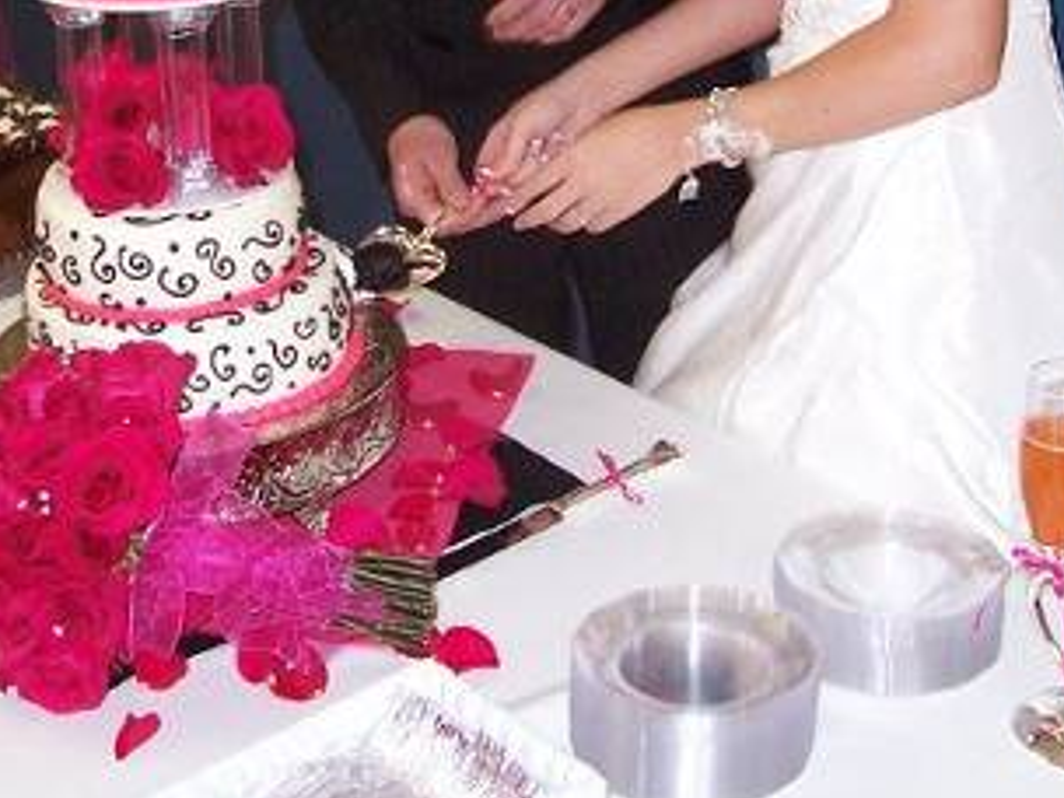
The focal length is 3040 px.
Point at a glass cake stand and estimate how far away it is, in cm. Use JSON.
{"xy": [313, 432], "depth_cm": 240.4}
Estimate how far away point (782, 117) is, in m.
2.64
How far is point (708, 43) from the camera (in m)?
3.12
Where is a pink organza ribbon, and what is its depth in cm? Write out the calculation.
Location: (232, 561)
Edges: (173, 481), (309, 638)
Apparent span = √((309 - 173)² + (638 - 481)²) = 208 px
Actual span ≈ 15.7 cm
Distance = focal length × actual span / apparent span = 3040 × 15.7 / 208 = 229.5 cm
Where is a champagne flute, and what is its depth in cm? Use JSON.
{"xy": [1058, 540], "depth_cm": 225.7}
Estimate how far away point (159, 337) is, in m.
2.36
